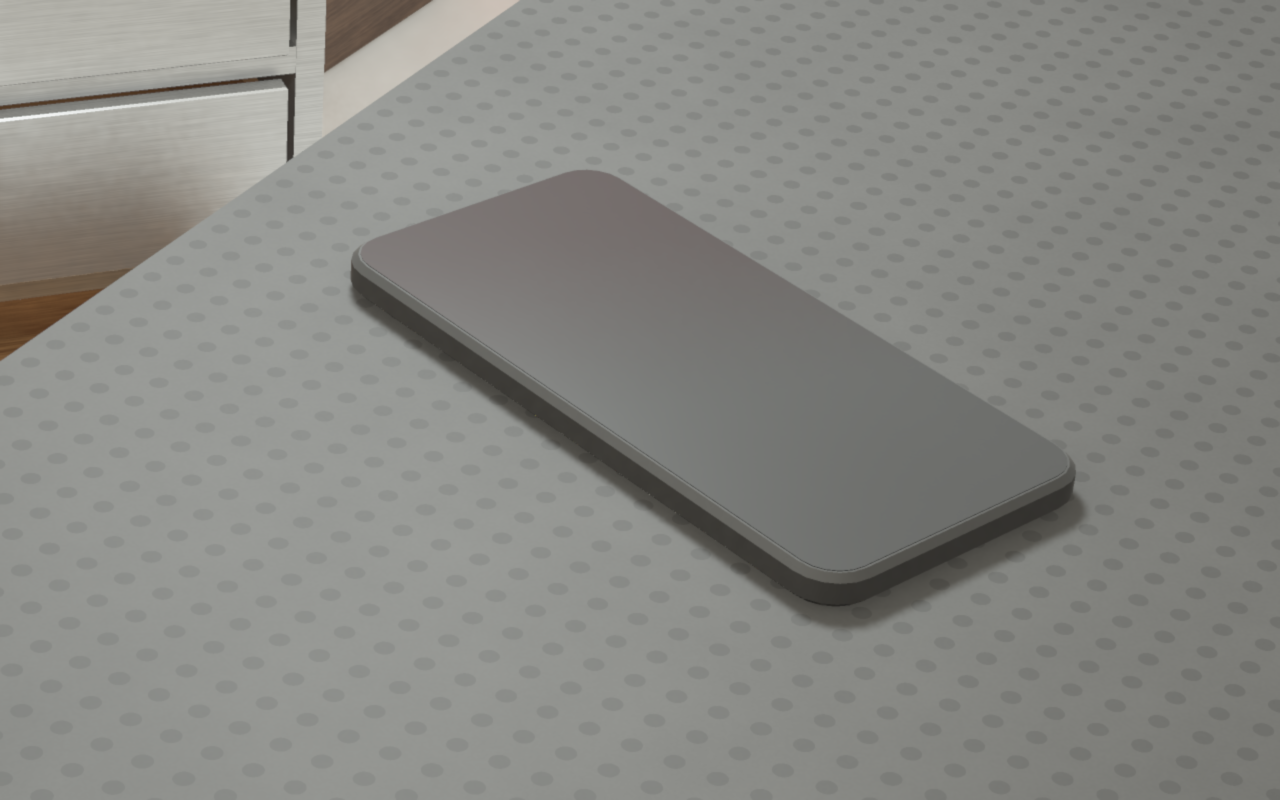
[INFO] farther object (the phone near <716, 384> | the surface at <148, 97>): The surface at <148, 97>.
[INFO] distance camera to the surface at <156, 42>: 174.7 cm.
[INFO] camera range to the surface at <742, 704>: 62.9 cm.
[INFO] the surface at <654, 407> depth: 70.0 cm.
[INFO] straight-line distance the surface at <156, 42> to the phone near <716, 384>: 108.7 cm.
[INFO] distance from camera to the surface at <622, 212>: 76.9 cm.
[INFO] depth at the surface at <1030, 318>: 75.9 cm.
